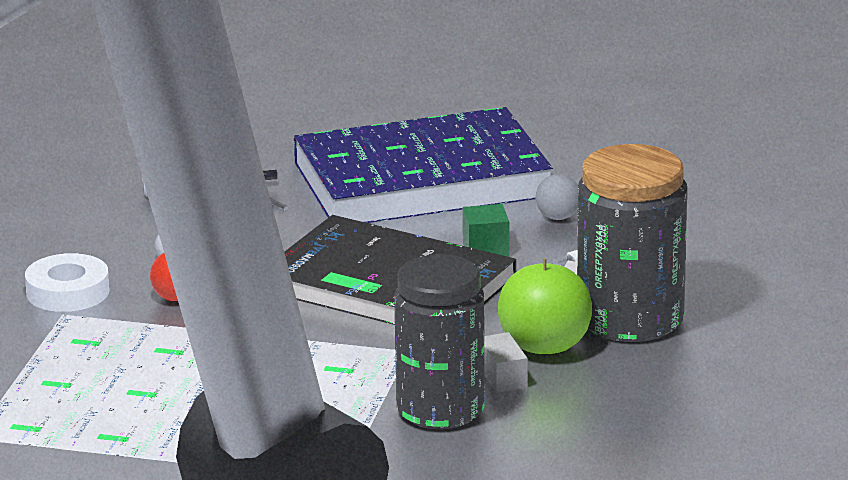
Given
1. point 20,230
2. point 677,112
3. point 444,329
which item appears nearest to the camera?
point 444,329

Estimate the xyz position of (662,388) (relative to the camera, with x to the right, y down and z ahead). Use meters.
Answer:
(0.189, 0.118, 2.641)

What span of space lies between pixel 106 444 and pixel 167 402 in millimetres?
78

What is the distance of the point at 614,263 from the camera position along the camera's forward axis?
2.675 metres

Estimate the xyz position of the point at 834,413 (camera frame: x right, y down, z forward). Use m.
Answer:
(0.321, 0.136, 2.602)

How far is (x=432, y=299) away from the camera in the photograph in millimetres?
2533

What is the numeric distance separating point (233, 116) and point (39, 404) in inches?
26.35

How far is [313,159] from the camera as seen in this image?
9.720 ft

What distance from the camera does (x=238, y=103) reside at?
6.652 feet

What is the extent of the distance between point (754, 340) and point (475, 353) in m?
0.271

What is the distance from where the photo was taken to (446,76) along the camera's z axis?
10.469 ft

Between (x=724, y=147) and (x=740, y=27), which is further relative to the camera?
(x=740, y=27)

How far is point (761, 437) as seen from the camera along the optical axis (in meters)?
2.570

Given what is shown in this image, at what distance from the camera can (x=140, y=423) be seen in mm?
2602

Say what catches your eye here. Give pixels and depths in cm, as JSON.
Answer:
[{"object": "block", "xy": [504, 363], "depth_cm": 262.9}, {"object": "book", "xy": [421, 165], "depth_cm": 294.9}]

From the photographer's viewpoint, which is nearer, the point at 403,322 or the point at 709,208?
the point at 403,322

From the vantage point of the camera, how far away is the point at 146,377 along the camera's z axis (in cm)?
266.8

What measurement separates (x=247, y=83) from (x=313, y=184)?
0.248 m
